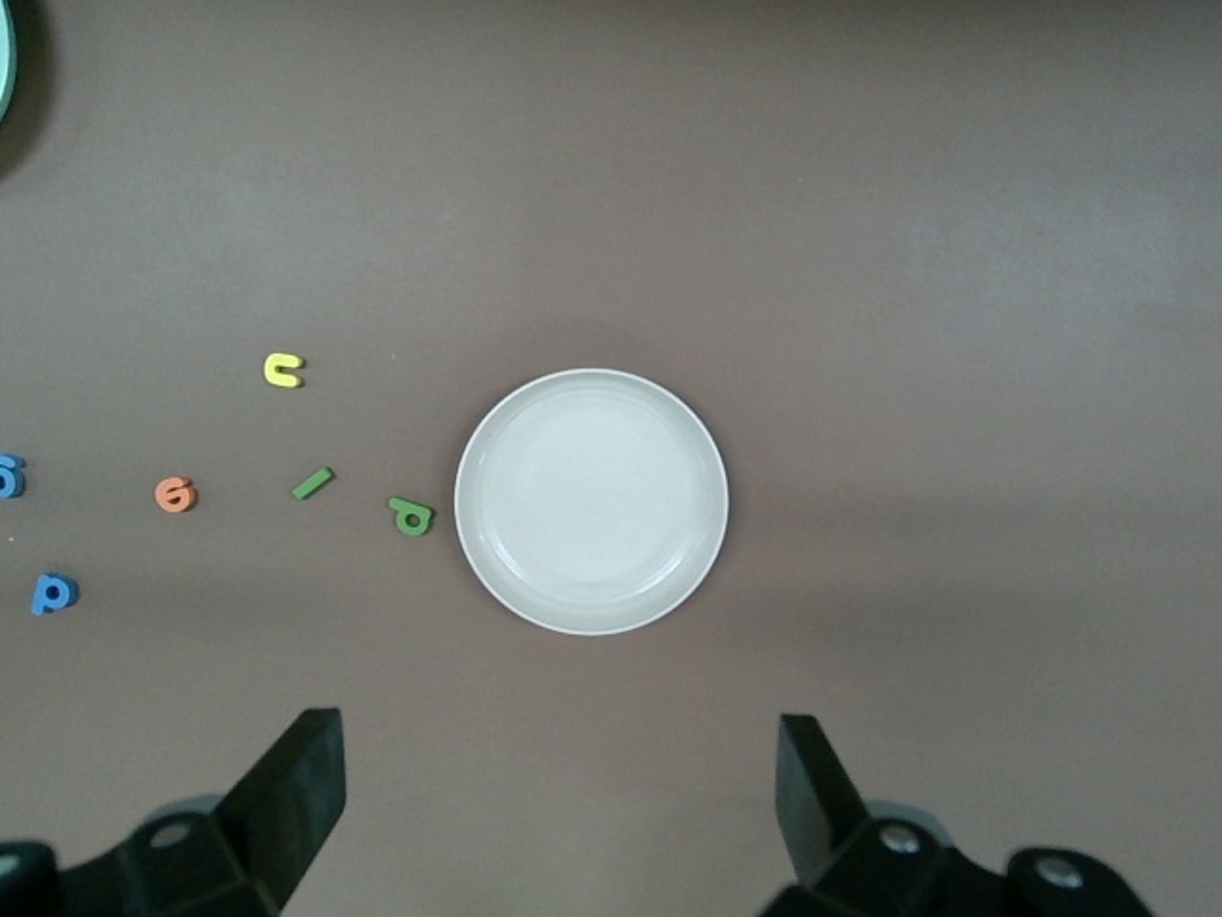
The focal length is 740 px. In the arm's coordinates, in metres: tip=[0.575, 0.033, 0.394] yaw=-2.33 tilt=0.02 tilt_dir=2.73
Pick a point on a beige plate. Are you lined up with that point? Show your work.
Beige plate: pixel (590, 503)
Spot straight below the gripper: (592, 470)
Offset right in the image ≈ -0.001 m
Offset up in the image ≈ -0.025 m
Image right, in the arm's axes = (cos(yaw), sin(yaw)) = (cos(-2.33), sin(-2.33)) = (-0.688, -0.725)
Image up, in the arm's axes = (-sin(yaw), cos(yaw)) = (0.725, -0.688)
Move = offset right × image right + offset up × image up = -0.001 × (-0.688, -0.725) + (-0.025) × (0.725, -0.688) = (-0.017, 0.018) m
Target = tip + move = (0.575, 0.033) + (-0.017, 0.018) = (0.558, 0.051) m
Length of the move = √((-0.017)² + 0.018²) = 0.025 m
Lined up (within 0.02 m)? 0.025 ≥ 0.02, so no
